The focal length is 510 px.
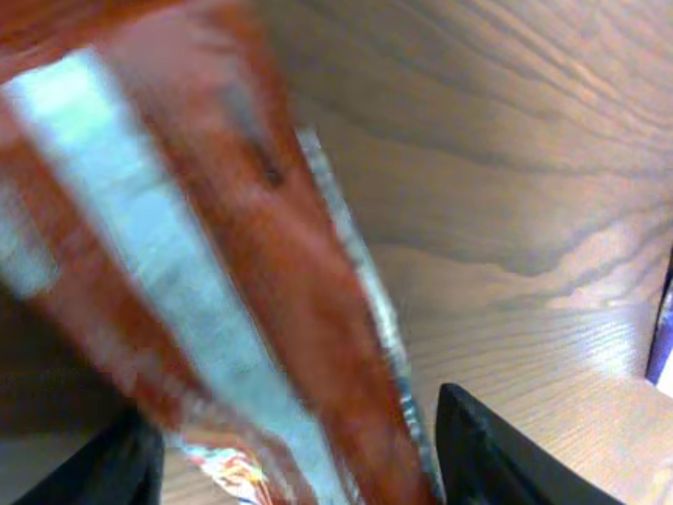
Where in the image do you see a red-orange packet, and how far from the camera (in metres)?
(192, 240), 0.079 metres

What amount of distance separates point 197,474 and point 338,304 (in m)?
0.048

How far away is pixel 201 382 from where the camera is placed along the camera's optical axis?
0.280 feet

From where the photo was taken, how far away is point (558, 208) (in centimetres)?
20.0

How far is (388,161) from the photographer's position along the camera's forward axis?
12.5 cm

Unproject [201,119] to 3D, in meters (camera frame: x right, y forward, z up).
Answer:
(-0.021, 0.077, 0.021)

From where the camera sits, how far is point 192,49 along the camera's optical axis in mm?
76

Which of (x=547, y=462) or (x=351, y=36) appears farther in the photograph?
(x=351, y=36)

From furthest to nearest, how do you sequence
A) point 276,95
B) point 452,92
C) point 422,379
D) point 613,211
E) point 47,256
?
point 613,211 → point 422,379 → point 452,92 → point 276,95 → point 47,256

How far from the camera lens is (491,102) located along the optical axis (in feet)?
0.496

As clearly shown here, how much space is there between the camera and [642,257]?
0.959ft

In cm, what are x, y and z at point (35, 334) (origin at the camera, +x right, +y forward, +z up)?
(-4.8, 7.5, -1.3)

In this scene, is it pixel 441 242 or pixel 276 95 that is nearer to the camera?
pixel 276 95

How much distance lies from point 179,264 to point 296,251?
2.2cm

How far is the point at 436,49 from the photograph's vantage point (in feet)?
0.422

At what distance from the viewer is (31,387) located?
7.6cm

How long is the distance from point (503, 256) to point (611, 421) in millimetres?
213

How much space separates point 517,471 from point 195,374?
5.1 cm
